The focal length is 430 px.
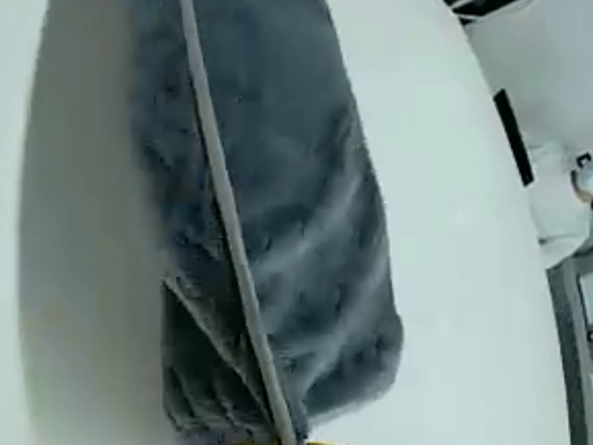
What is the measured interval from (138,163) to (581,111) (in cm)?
271.7

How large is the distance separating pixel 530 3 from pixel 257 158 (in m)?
2.974

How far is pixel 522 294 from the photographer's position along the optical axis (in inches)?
28.02

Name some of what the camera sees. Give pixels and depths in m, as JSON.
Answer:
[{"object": "towel", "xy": [261, 183], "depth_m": 0.268}]

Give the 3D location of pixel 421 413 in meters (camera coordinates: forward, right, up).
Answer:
(0.351, 0.113, -0.171)

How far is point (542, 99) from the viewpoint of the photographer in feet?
7.576

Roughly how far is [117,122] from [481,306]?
1.604 ft

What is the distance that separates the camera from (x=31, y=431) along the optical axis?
141mm

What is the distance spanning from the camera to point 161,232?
0.222 m

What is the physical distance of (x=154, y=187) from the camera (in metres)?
0.226

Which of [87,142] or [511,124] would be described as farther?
[511,124]

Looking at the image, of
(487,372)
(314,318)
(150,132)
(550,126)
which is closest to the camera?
(150,132)

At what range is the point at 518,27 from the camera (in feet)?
7.853

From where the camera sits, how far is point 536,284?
2.761ft

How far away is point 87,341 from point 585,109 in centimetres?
278.1

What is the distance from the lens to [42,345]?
159 millimetres

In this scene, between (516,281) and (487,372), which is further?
(516,281)

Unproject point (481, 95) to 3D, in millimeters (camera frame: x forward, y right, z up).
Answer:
(992, 465, 324)
